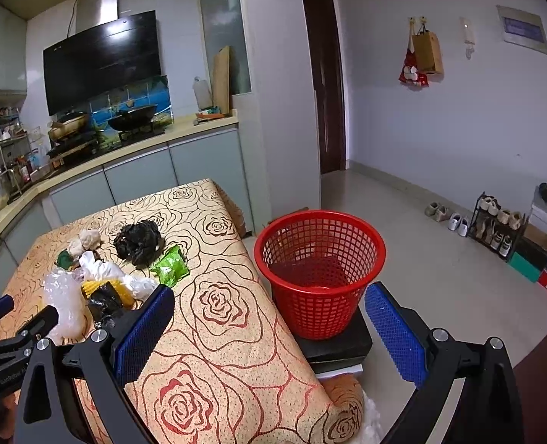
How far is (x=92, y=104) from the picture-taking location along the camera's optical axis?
110.0 centimetres

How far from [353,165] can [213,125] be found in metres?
1.764

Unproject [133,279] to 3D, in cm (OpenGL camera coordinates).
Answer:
(-18.9, -7.8, -27.1)

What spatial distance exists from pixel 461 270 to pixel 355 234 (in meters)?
1.153

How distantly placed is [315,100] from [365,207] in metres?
0.995

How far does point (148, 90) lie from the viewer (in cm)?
127.6

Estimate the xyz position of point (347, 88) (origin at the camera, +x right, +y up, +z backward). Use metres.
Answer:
(0.761, 1.360, -2.045)

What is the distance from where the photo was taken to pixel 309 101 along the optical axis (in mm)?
1023

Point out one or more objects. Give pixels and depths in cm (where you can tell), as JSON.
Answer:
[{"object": "red basket", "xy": [319, 268], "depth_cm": 49.1}, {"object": "shoe rack", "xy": [500, 226]}, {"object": "black block", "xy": [336, 347], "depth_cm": 38.7}]

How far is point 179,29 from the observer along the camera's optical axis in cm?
114.0

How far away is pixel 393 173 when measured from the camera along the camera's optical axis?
6.571 ft

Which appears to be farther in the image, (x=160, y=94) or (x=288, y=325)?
(x=160, y=94)

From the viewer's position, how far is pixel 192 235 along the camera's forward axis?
0.409m

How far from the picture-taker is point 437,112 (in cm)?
133.7

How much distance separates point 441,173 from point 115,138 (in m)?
2.470

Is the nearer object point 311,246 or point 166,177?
point 311,246

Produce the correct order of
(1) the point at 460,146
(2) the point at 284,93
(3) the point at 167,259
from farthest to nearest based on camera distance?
(1) the point at 460,146 → (2) the point at 284,93 → (3) the point at 167,259

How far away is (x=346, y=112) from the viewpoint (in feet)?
7.164
